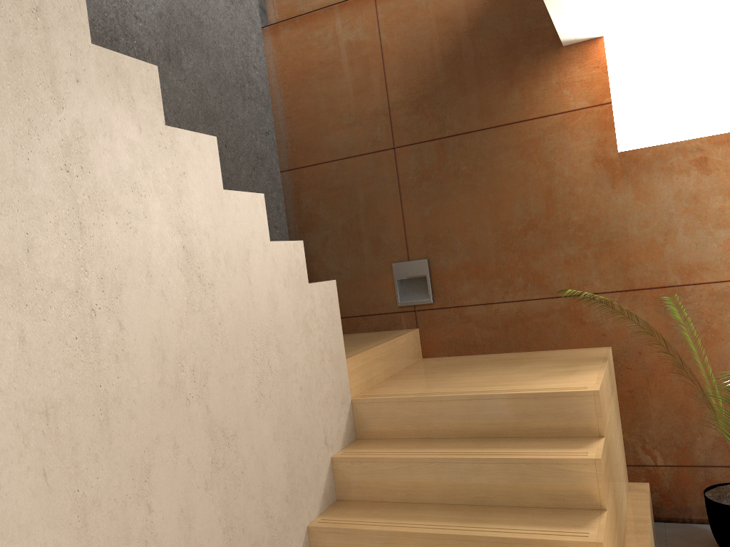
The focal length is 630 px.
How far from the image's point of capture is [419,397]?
2.70 metres

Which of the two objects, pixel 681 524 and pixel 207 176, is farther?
pixel 681 524

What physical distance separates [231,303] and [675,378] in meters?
2.34

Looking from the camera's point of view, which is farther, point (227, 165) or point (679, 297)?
point (227, 165)

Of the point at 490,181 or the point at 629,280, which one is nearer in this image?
the point at 629,280

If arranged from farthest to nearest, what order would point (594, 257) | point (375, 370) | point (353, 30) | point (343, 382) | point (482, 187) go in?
1. point (353, 30)
2. point (482, 187)
3. point (594, 257)
4. point (375, 370)
5. point (343, 382)

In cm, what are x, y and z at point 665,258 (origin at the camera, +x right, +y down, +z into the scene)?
(152, -8, 319)

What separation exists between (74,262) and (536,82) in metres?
2.65

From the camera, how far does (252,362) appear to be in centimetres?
217

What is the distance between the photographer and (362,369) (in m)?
2.97

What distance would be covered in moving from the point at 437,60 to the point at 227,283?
2136 millimetres

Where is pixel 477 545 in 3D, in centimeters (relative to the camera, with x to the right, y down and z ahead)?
(38, 91, 211)

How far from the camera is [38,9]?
1539mm

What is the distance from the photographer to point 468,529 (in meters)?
2.17

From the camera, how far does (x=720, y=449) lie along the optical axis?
124 inches

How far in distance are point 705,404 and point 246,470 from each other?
7.71ft

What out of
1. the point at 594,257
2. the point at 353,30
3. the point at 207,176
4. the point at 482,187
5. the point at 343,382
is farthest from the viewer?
the point at 353,30

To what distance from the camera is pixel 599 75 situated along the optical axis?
3.26 m

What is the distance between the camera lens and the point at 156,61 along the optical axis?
3.10 m

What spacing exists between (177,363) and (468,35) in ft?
8.44

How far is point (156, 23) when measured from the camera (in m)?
3.13

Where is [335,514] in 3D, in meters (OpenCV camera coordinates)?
(-0.11, 0.94, 2.45)

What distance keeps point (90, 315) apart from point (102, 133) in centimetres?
49
